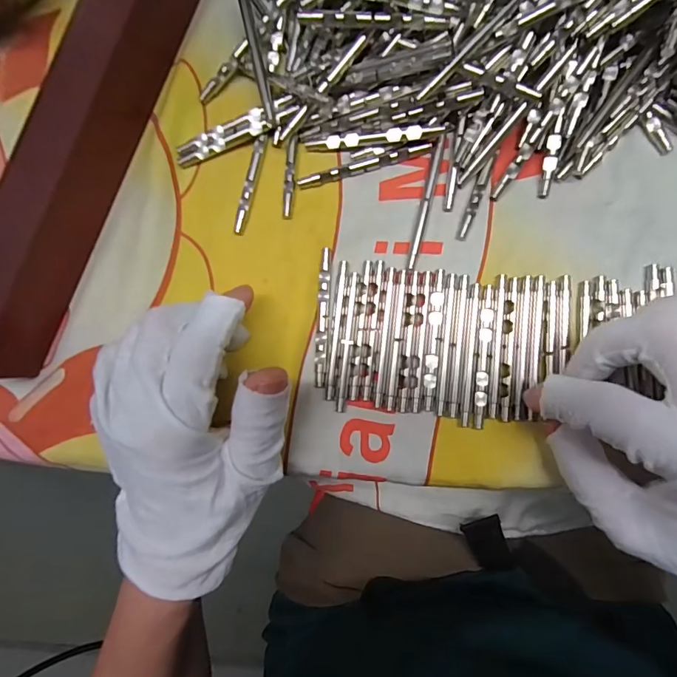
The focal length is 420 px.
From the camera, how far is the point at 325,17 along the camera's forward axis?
0.618 feet

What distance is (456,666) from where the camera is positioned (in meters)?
0.195

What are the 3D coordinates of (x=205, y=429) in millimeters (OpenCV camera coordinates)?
(-53, 36, 164)

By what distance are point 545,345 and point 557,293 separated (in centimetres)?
2.5

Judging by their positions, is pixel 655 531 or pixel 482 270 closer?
pixel 655 531

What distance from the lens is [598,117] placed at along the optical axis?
0.617ft

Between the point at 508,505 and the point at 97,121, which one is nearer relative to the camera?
the point at 97,121

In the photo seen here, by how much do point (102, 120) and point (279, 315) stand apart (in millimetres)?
126

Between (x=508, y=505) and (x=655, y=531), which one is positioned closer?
(x=655, y=531)

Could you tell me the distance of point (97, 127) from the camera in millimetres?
198

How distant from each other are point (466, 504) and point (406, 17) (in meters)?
0.284

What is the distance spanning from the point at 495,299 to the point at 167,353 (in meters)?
0.150

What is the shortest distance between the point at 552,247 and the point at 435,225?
2.25 inches

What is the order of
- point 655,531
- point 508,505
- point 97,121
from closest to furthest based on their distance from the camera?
point 655,531 → point 97,121 → point 508,505

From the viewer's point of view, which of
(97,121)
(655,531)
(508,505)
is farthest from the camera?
(508,505)

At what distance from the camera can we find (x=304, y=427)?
8.12 inches

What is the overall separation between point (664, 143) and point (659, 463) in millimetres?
155

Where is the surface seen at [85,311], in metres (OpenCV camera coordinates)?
(-0.131, -0.014, 0.214)

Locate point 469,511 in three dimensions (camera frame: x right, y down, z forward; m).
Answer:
(0.091, 0.120, 0.287)

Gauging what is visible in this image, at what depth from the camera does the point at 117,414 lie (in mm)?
163

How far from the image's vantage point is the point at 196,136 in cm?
21.6

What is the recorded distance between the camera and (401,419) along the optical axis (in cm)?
20.3

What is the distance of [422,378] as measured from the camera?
20.1 cm
